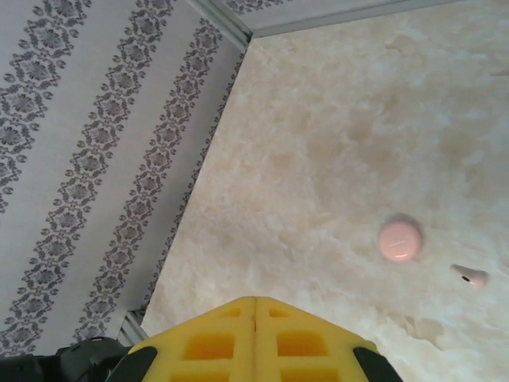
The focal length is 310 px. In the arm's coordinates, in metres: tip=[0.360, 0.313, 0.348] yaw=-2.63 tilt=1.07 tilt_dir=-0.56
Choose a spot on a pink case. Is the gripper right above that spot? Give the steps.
Pink case: pixel (399, 239)
Spot straight below the gripper: (464, 326)
Gap right in the picture ≈ -0.041 m
Gap up in the picture ≈ 0.098 m
Picture right, in the arm's axes = (cos(yaw), sin(yaw)) = (cos(-2.63), sin(-2.63)) = (-0.872, -0.490)
Picture up, in the arm's axes = (-sin(yaw), cos(yaw)) = (0.490, -0.872)
Move = gap right * picture right + gap up * picture up = -0.041 * (-0.872, -0.490) + 0.098 * (0.490, -0.872) = (0.084, -0.065) m
Goal = tip + move = (0.360, 0.313) + (0.084, -0.065) = (0.444, 0.248) m
Length of the move = sqrt(0.084^2 + (-0.065)^2) = 0.106 m
Lined up (within 0.02 m)? 0.106 >= 0.02, so no
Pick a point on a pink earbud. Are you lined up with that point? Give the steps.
Pink earbud: pixel (469, 276)
Spot straight below the gripper: (464, 326)
Gap right in the picture ≈ 0.016 m
Gap up in the picture ≈ 0.049 m
Picture right, in the arm's axes = (cos(yaw), sin(yaw)) = (cos(-2.63), sin(-2.63)) = (-0.872, -0.490)
Picture up, in the arm's axes = (-sin(yaw), cos(yaw)) = (0.490, -0.872)
Move = gap right * picture right + gap up * picture up = 0.016 * (-0.872, -0.490) + 0.049 * (0.490, -0.872) = (0.010, -0.051) m
Goal = tip + move = (0.360, 0.313) + (0.010, -0.051) = (0.370, 0.262) m
Length of the move = sqrt(0.010^2 + (-0.051)^2) = 0.052 m
Lined up (within 0.02 m)? 0.052 >= 0.02, so no
